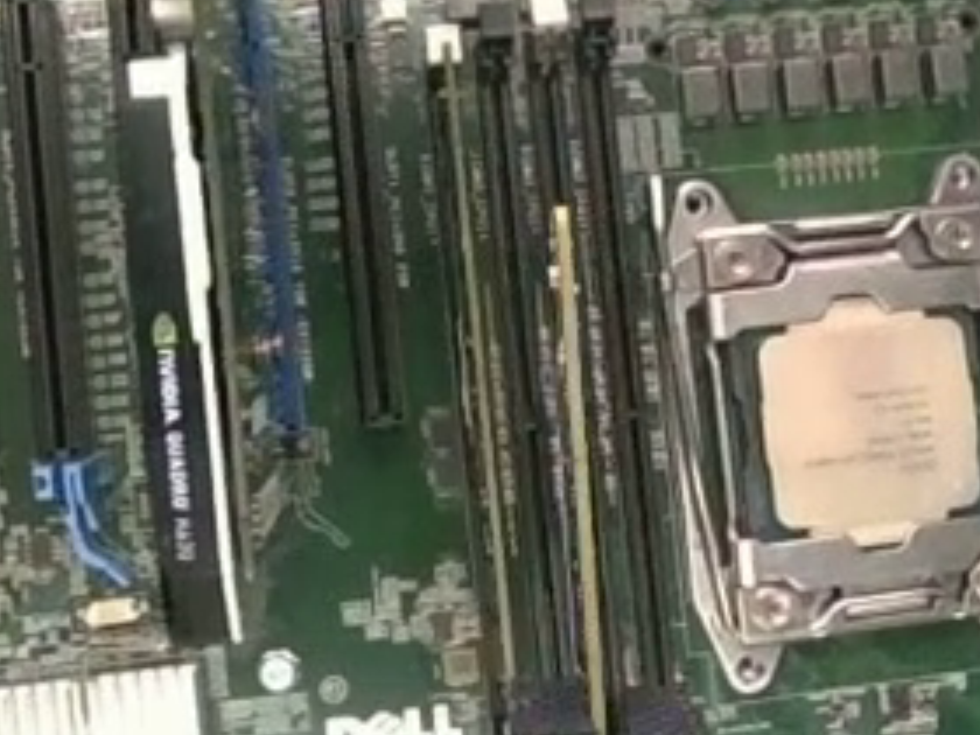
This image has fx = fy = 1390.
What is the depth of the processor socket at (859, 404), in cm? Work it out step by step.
True size ≈ 8.3 cm
Edge pixels: (835, 217), (888, 627)
Apparent size = √((888 - 835)² + (627 - 217)²) = 413 px
Depth = focal length × true size / apparent size = 1390 × 8.3 / 413 = 27.9 cm
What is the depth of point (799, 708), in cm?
28.0
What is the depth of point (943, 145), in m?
0.29
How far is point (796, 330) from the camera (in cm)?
27.7
